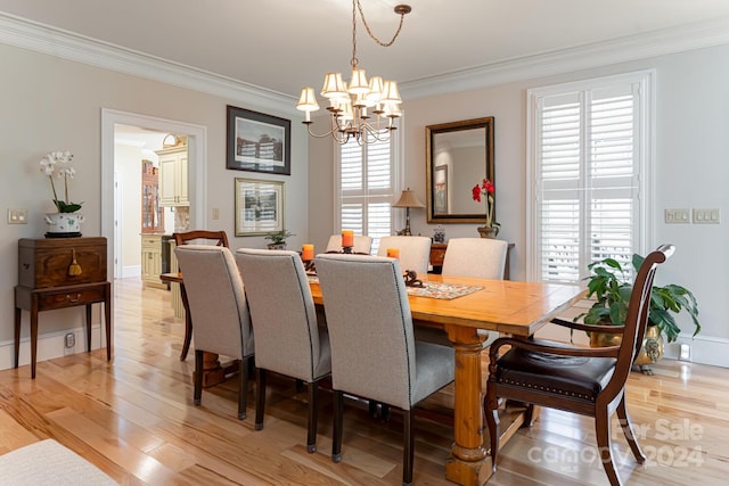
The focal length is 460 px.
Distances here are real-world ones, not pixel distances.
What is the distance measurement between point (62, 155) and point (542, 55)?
406cm

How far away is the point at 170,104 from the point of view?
173 inches

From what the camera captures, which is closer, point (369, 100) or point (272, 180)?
point (369, 100)

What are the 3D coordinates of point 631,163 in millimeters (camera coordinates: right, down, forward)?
(2192, -654, 3760)

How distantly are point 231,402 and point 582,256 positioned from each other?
309 cm

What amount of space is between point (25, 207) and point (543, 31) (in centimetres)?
424

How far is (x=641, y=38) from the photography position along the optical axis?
3633 millimetres

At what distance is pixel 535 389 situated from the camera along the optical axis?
6.20 feet

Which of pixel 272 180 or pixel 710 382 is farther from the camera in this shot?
pixel 272 180

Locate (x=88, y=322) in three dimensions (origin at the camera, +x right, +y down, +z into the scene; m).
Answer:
(-2.33, 0.67, 3.87)

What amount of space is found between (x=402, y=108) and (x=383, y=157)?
1.88 feet

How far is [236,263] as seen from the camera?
2480mm

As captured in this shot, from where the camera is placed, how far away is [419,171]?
494 cm

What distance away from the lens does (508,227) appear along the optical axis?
4402mm

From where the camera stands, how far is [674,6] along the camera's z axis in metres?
3.14

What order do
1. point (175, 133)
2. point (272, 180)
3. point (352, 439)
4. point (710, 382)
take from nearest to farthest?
point (352, 439)
point (710, 382)
point (175, 133)
point (272, 180)

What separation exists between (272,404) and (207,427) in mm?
429

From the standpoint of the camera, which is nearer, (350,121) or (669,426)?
(669,426)

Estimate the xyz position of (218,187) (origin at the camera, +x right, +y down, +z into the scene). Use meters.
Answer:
(-1.56, -0.59, 4.88)

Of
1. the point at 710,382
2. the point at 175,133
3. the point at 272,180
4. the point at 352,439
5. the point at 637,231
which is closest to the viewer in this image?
the point at 352,439

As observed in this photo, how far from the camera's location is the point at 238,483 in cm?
197

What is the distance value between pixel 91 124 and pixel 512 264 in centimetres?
394

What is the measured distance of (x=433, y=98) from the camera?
482cm
